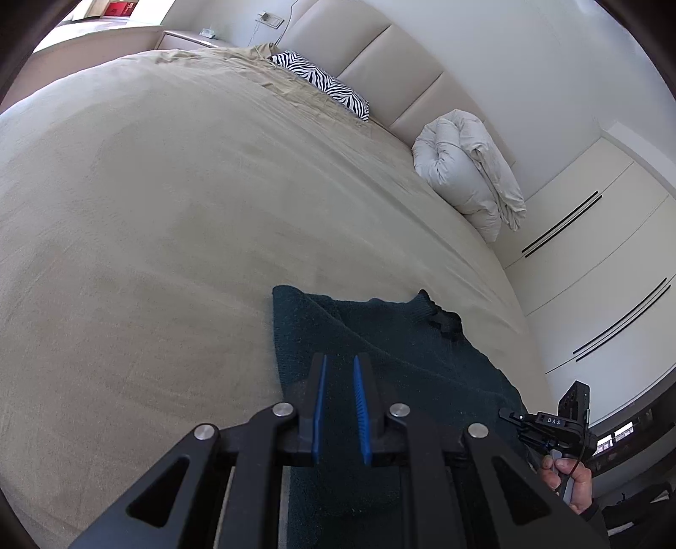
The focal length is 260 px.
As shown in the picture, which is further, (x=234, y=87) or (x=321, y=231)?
(x=234, y=87)

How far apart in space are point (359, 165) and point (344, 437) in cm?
56.0

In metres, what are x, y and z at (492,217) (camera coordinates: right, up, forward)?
(0.837, 0.406, 1.181)

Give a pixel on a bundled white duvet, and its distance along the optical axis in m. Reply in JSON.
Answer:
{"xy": [469, 169], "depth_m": 1.021}

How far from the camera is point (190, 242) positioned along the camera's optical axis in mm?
165

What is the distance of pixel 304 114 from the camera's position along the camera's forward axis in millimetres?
555

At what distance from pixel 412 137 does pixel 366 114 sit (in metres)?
0.480

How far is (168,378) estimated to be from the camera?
111 millimetres

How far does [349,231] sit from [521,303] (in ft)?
7.179

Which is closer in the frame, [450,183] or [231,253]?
[231,253]

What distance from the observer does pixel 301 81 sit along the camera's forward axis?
33.97 inches

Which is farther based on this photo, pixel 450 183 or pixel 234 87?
pixel 450 183

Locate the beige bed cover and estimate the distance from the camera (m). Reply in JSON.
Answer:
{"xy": [169, 220], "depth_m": 0.160}

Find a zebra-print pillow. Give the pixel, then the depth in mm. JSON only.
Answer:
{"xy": [321, 82], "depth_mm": 985}

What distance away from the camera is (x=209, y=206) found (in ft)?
0.640

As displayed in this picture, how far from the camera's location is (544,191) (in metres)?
1.847

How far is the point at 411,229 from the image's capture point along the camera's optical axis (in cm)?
52.5

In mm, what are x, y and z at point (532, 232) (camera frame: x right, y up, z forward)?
(1865, 569, 1923)

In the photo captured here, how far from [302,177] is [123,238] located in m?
0.258

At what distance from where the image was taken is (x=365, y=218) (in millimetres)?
392
